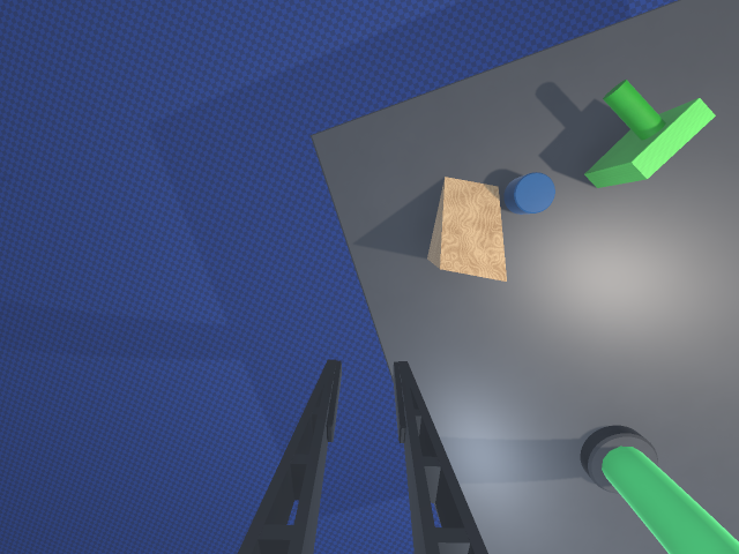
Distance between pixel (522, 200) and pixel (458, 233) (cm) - 9.0 cm
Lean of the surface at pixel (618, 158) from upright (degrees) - 0 degrees
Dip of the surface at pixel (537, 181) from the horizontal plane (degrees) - 0 degrees
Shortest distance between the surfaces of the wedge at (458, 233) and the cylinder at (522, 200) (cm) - 0.9 cm
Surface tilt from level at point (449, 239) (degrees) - 44 degrees
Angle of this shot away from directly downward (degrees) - 9 degrees
